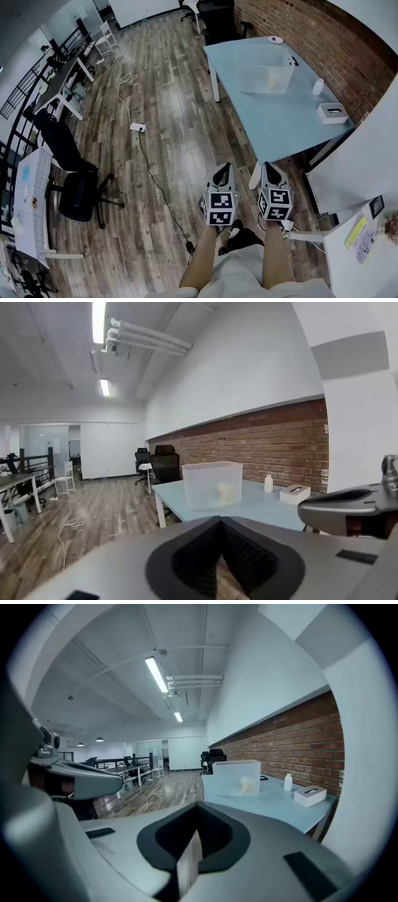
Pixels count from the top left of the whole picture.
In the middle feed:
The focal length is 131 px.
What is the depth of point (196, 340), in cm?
169.0
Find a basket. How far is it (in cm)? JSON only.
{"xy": [211, 484], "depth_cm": 71.1}
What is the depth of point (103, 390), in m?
2.799
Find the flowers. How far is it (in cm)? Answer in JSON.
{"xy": [227, 491], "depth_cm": 74.9}
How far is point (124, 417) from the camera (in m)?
4.003
